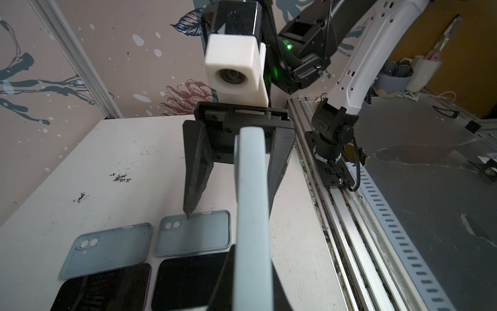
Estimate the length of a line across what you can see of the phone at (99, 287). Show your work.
True span ≈ 15.1 cm
Edge pixels: (60, 287), (148, 287)
Span in the image = 148 - 60 = 88 px
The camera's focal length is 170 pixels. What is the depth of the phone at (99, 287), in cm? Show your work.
Depth = focal length × true span / span in the image = 170 × 15.1 / 88 = 29.2 cm
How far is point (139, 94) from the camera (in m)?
0.688
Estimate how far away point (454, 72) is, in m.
0.666
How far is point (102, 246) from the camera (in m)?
0.348
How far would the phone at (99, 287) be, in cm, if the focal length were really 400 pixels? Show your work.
Depth = focal length × true span / span in the image = 400 × 15.1 / 88 = 68.6 cm
